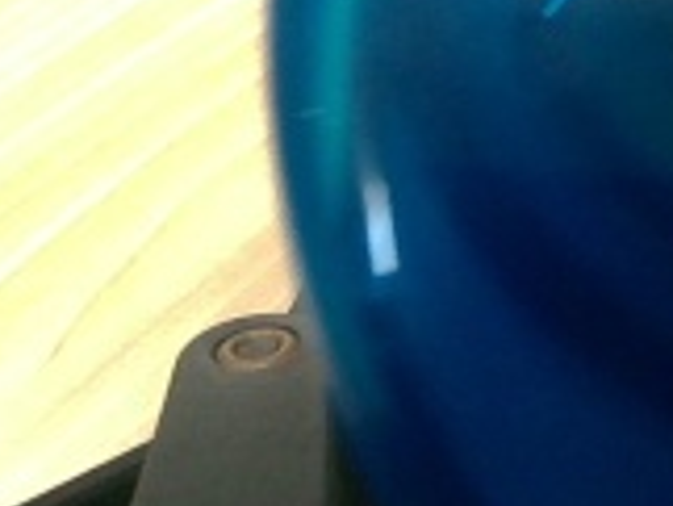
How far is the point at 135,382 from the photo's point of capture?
0.204m

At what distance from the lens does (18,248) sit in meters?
0.222

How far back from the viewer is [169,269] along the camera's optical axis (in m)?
0.211

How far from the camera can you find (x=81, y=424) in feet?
0.670

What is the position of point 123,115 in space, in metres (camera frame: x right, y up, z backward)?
(-0.048, 0.033, -0.228)

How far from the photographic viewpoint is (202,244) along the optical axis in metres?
0.212

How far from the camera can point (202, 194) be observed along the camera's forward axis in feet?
0.708

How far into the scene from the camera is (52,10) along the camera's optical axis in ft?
0.801

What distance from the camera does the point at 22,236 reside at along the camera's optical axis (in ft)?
0.731

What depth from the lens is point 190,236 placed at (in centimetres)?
21.3
